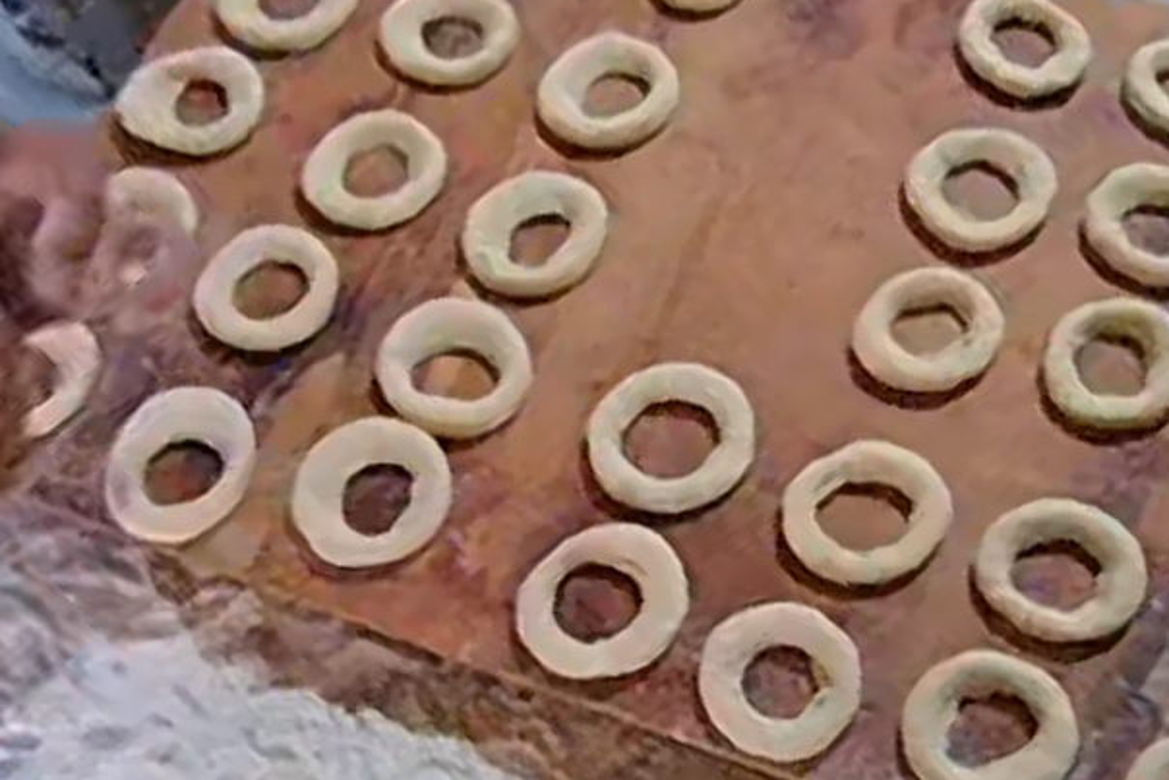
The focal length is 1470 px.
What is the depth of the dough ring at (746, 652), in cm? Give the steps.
Opposite edges: (779, 602), (779, 766)
Physical size ~ 6.2 cm
Size in pixels = 766 - 602 = 164 px
Depth = focal length * physical size / size in pixels = 1470 * 6.2 / 164 = 55.6 cm
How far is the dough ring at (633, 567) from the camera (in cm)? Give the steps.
Opposite edges: (514, 602), (688, 602)
Physical size ~ 6.8 cm
Size in pixels = 688 - 514 = 174 px
Depth = focal length * physical size / size in pixels = 1470 * 6.8 / 174 = 57.4 cm
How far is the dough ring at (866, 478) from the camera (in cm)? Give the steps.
Opposite edges: (778, 515), (953, 515)
Physical size ~ 6.9 cm
Size in pixels = 953 - 778 = 175 px
Depth = focal length * physical size / size in pixels = 1470 * 6.9 / 175 = 58.0 cm
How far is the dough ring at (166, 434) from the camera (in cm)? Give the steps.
Opposite edges: (181, 386), (180, 548)
Physical size ~ 6.5 cm
Size in pixels = sqrt((181 - 180)**2 + (548 - 386)**2) = 162 px
Depth = focal length * physical size / size in pixels = 1470 * 6.5 / 162 = 59.0 cm
